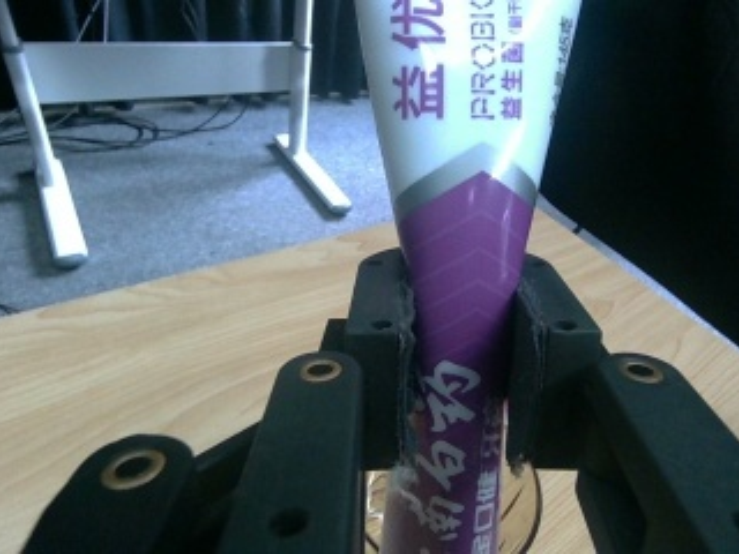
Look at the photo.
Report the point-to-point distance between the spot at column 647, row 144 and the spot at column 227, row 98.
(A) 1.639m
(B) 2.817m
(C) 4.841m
A

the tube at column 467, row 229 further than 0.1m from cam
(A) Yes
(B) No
B

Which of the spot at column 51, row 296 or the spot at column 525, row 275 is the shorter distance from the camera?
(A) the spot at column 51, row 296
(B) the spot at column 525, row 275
B

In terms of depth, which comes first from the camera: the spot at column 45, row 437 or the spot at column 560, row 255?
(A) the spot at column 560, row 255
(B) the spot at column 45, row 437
B

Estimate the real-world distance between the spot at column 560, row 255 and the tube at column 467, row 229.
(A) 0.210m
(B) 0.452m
B

